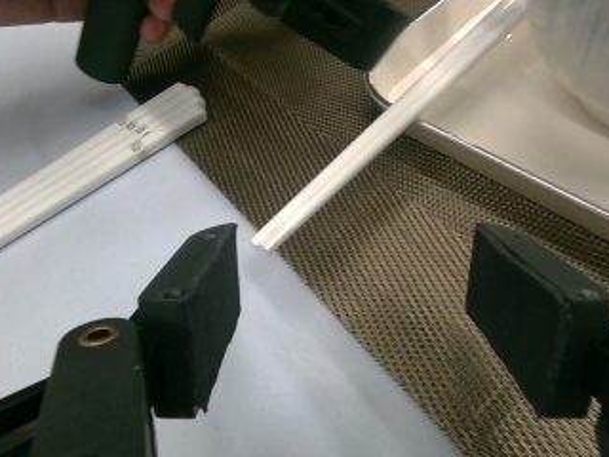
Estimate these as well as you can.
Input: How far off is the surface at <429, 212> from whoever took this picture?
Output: 5.9 in
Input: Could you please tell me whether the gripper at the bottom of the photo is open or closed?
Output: The gripper is open.
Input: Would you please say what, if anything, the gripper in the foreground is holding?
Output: Nothing at all
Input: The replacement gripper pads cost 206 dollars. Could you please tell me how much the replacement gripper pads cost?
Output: 206 dollars
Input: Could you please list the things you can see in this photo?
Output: I can see white sticks, a pale tray with a white bowl-like object on it, a brown woven mat, a light surface, dark gripper parts and part of a hand.
